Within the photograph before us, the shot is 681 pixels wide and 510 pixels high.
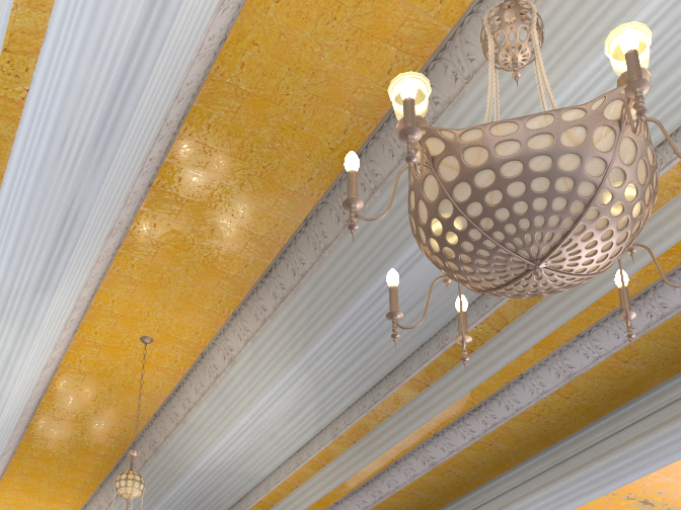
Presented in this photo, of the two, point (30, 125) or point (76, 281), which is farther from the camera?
point (76, 281)

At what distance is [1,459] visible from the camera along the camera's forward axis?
767cm

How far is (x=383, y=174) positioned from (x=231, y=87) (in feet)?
2.91

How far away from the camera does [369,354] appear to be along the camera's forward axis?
557cm

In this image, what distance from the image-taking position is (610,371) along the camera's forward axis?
4614 millimetres

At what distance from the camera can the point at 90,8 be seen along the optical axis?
3.72 meters

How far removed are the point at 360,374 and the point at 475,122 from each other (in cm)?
194

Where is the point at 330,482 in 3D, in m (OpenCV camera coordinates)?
(-0.07, 1.61, 6.09)

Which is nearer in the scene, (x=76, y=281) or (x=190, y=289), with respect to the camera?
(x=76, y=281)

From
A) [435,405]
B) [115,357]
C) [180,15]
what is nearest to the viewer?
[180,15]

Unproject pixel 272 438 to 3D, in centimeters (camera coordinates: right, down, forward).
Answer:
(-53, 138, 653)

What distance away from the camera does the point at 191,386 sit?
6791 millimetres

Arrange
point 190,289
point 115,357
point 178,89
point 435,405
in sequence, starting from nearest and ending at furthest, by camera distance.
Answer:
point 178,89 → point 435,405 → point 190,289 → point 115,357

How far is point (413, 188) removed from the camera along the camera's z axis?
2.51 meters

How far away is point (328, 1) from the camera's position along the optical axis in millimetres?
4338

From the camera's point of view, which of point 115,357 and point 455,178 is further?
point 115,357

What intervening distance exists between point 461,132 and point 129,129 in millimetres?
2309

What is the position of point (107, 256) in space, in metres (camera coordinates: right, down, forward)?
(-1.44, 0.02, 5.59)

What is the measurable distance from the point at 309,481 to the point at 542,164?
4.56m

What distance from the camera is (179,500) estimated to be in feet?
24.9

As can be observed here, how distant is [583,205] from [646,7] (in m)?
1.73

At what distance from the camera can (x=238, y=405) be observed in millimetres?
6364

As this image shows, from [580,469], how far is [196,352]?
3119mm
